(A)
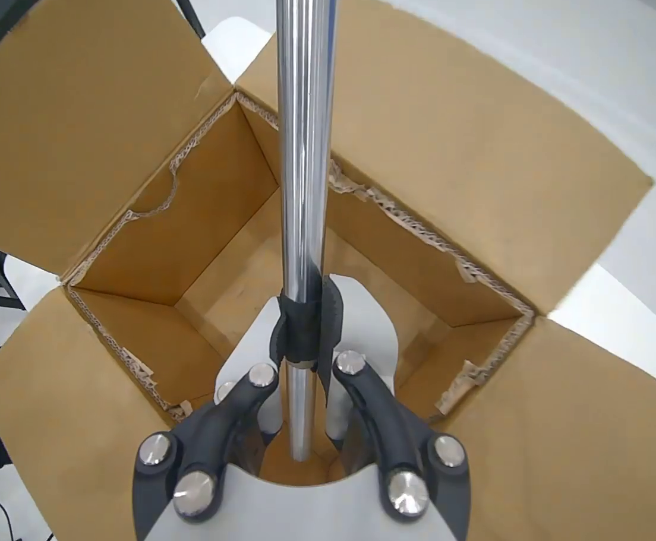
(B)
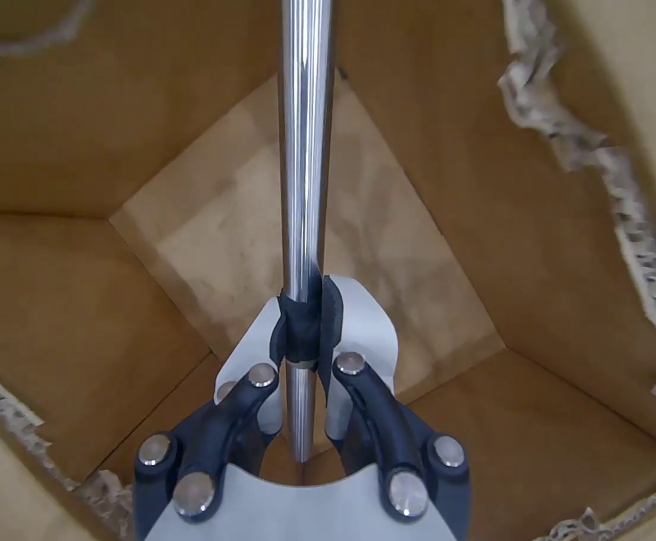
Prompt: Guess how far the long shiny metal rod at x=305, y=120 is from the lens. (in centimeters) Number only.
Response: 8.5

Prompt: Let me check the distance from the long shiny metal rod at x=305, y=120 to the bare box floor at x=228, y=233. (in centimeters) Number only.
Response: 16.8

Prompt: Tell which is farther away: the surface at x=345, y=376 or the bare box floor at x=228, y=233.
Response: bare box floor at x=228, y=233

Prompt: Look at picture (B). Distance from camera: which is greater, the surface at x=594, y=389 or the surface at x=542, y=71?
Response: surface at x=594, y=389

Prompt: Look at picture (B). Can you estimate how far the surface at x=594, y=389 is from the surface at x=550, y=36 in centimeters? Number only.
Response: 17.9

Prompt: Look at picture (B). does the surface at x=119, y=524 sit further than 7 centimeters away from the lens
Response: Yes

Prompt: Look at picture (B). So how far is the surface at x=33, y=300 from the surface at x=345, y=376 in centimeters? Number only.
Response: 17.0

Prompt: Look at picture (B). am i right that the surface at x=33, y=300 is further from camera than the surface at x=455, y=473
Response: Yes

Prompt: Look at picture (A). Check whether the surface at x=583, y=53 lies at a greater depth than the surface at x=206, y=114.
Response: Yes

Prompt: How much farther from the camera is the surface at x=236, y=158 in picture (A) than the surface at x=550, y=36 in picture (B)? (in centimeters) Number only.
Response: 21.7

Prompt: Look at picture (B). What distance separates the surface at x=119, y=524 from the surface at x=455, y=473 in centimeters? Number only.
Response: 14.6

